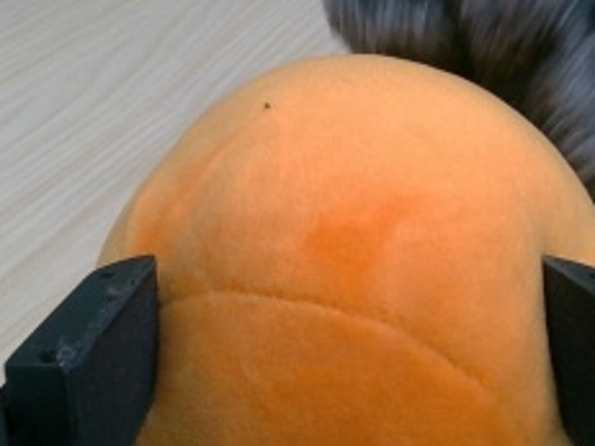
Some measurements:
Query: What's the distance from my viewpoint to the surface at (266,434)? Give it in cm. No need to be exact.
Result: roughly 8 centimeters
Query: Is it the surface at (104,174) or the surface at (197,60) that's closer to the camera?
Result: the surface at (104,174)
Query: Camera distance of the surface at (436,37)? Give it in cm. No need to be exact.
Result: roughly 15 centimeters
